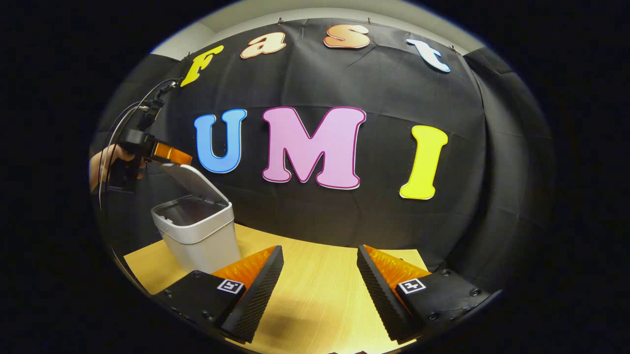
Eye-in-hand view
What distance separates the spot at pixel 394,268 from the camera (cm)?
I'd say 8.7 centimetres.
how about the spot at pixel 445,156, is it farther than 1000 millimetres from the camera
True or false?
False.
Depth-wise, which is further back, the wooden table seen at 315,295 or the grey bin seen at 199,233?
Looks like the wooden table.
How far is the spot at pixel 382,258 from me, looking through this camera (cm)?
Somewhere near 10.6 centimetres.
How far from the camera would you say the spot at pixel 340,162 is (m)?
0.501 metres.
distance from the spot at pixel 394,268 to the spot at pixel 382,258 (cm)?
They're about 1.9 centimetres apart.
